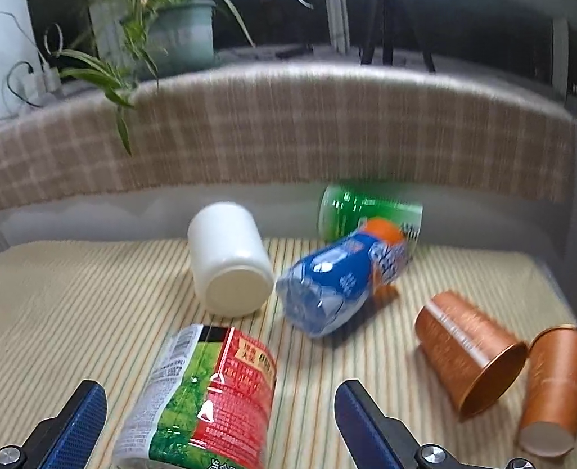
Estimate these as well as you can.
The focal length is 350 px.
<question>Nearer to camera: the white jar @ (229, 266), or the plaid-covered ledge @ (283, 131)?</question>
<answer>The white jar.</answer>
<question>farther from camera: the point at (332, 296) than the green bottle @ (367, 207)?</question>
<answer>Nope.</answer>
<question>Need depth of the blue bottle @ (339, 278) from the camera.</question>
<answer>Roughly 266 millimeters.</answer>
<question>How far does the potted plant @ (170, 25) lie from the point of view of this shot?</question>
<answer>Roughly 413 millimeters.</answer>
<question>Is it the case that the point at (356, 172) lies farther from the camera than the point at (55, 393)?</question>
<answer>Yep.</answer>
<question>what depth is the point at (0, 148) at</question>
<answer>Roughly 377 millimeters.</answer>
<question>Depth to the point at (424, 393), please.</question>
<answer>Roughly 237 millimeters.</answer>
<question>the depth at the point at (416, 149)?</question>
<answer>Roughly 386 millimeters.</answer>
